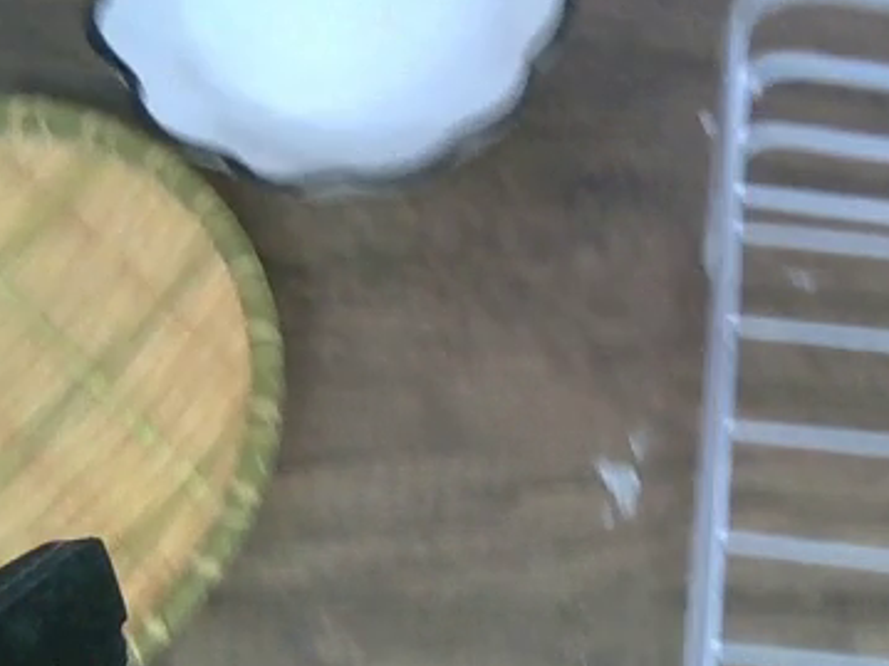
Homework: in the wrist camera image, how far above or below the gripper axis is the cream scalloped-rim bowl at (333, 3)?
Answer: up by 0.9 centimeters
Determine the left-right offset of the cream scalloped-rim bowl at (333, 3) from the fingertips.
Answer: left by 7.6 centimeters
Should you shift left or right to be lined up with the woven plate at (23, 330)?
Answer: left
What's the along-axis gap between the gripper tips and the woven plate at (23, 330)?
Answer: about 17.1 centimeters
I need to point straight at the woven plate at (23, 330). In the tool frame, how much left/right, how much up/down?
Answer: left by 15.8 centimeters, then down by 7.0 centimeters
